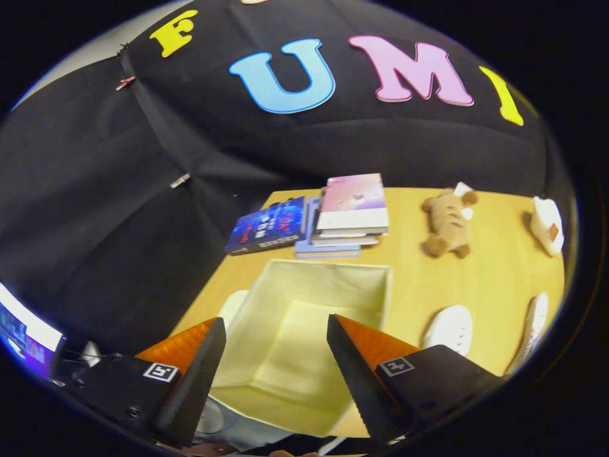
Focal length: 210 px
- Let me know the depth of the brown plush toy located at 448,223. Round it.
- About 40 cm from the camera.
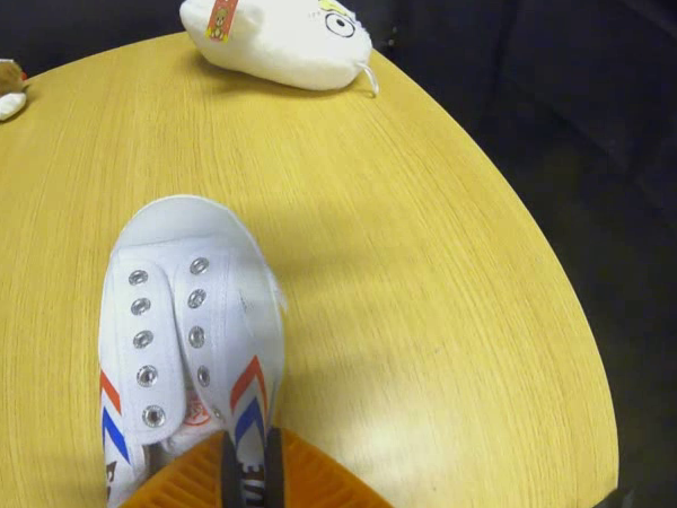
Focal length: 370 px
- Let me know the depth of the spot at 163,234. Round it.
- About 17 cm from the camera.
